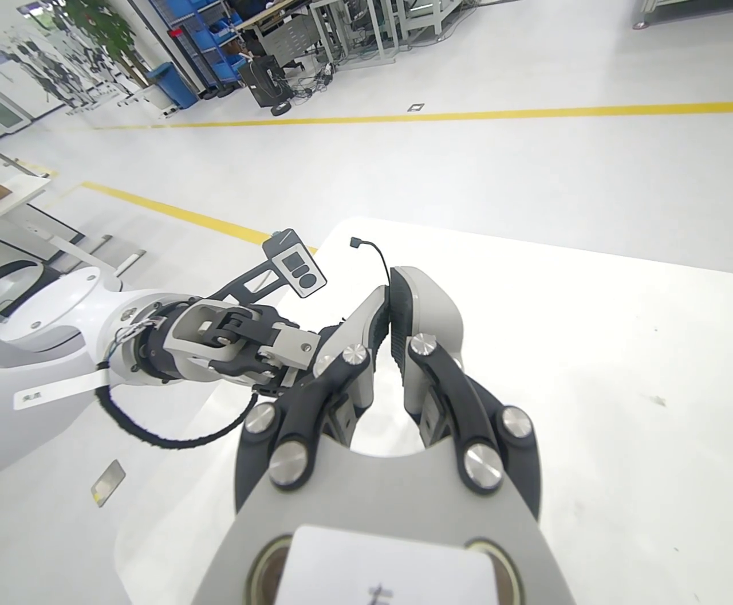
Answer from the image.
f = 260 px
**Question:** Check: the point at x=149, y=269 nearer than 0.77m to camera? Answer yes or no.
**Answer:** No

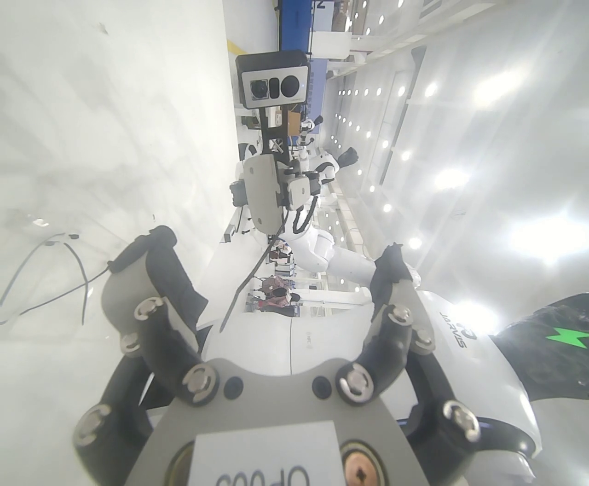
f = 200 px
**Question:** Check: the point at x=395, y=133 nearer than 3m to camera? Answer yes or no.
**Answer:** No

